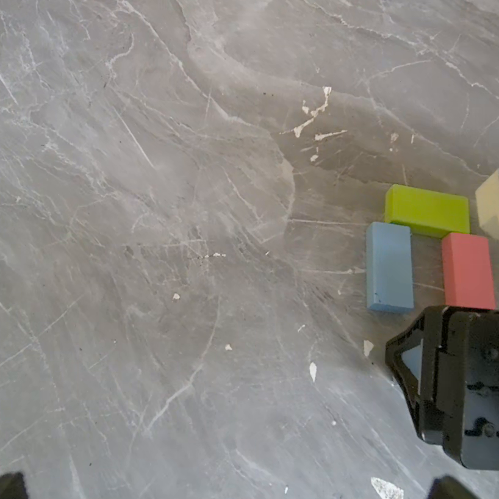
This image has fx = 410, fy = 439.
> distance the green block located at <433, 213> and the light blue block located at <388, 238>
[A] 2 in
[B] 4 in
[A] 2 in
> How far away from the viewer does the pink block located at <470, 291> sit?
[A] 19 in
[B] 31 in
[C] 7 in
[D] 11 in
[D] 11 in
> Would the light blue block located at <388, 238> make it through a 0.8 in-wide passage?
[A] Yes
[B] No
[B] No
